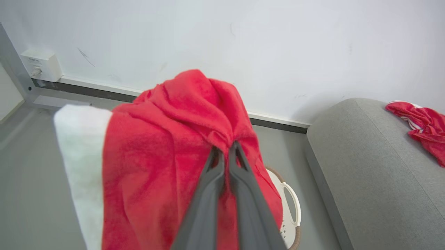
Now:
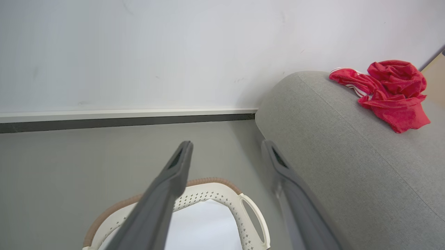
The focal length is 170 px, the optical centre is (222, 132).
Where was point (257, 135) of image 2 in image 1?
[305, 147]
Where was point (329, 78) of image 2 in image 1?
[385, 108]
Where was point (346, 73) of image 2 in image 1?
[402, 106]
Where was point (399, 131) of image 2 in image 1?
[444, 165]
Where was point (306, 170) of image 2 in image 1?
[346, 183]
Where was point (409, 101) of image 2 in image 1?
out of view
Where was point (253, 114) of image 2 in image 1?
[305, 128]
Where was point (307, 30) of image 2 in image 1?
[374, 62]
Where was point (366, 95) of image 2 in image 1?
[419, 128]
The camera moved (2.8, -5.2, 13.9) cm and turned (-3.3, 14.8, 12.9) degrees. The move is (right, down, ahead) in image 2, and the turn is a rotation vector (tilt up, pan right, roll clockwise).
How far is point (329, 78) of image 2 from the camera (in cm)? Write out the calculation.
Same point in image 1: (385, 108)
Lens distortion: too large to triangulate
Estimated depth ≈ 49.1 cm
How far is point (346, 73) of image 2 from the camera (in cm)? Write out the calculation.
Same point in image 1: (402, 106)
Lens distortion: too large to triangulate
Estimated depth ≈ 45.8 cm
